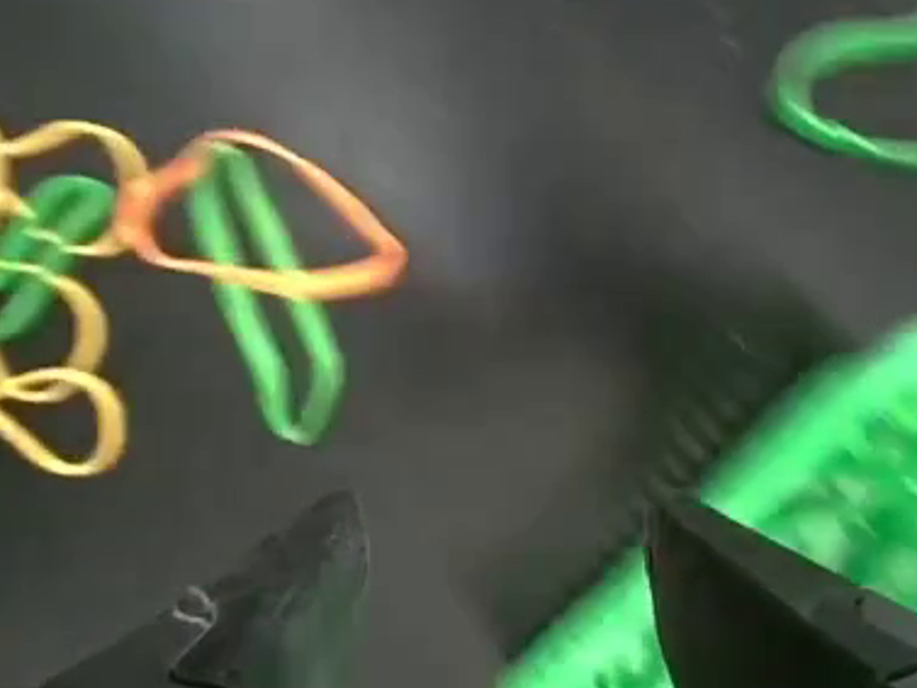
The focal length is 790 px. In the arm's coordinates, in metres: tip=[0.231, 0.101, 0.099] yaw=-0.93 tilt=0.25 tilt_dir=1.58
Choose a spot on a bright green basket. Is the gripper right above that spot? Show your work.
Bright green basket: at (889, 570)
Where the gripper would land: (564, 387)
Gap right in the image ≈ 0.083 m
Gap up in the image ≈ -0.043 m
Image right, in the arm's axes = (cos(yaw), sin(yaw)) = (cos(-0.93), sin(-0.93)) = (0.598, -0.802)
Image up, in the arm's axes = (-sin(yaw), cos(yaw)) = (0.802, 0.598)
Move = gap right · image right + gap up · image up = 0.083 · (0.598, -0.802) + (-0.043) · (0.802, 0.598) = (0.015, -0.092) m
Target = tip + move = (0.231, 0.101) + (0.015, -0.092) = (0.246, 0.009) m
Length of the move = √(0.015² + (-0.092)²) = 0.093 m
Lined up (within 0.02 m)? 0.093 ≥ 0.02, so no
